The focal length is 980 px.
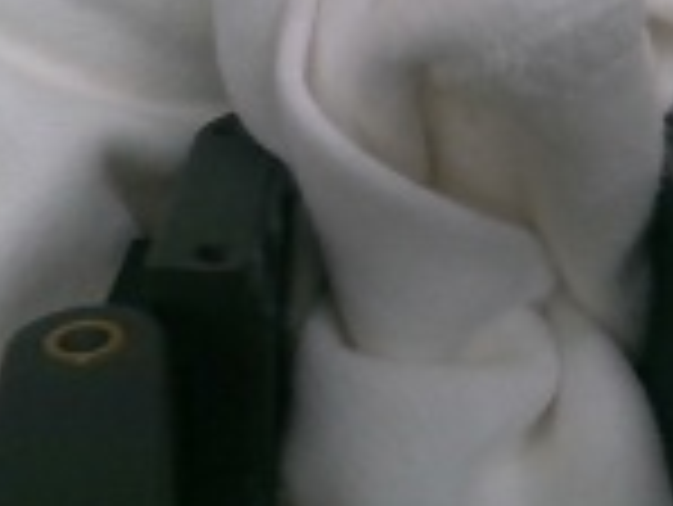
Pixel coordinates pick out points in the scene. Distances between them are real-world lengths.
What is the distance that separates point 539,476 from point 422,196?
0.025 m

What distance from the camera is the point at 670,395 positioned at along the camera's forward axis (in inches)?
3.33

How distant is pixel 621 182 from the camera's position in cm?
8.3

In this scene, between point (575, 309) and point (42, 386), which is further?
point (575, 309)

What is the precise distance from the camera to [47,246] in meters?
0.096

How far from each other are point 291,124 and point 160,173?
0.021 m

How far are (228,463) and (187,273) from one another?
0.62 inches

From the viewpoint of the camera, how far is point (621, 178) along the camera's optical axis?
0.273ft

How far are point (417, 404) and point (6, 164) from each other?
4.6 centimetres

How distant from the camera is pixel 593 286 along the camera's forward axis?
89mm

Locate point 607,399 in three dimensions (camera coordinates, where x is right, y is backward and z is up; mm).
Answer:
(23, -85, -12)

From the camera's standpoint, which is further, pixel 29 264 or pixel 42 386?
pixel 29 264

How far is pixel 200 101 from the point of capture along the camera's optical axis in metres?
0.100

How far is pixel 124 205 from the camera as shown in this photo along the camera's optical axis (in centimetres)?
10.0

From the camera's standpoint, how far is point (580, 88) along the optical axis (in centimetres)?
7.7

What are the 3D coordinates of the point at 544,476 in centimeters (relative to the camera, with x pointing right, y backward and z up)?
(1.7, -8.2, -1.8)

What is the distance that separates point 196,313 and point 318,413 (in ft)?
0.050

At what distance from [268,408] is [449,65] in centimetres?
3.1

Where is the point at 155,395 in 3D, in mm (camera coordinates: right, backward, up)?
(-12, -66, -9)

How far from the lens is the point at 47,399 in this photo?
0.216 feet
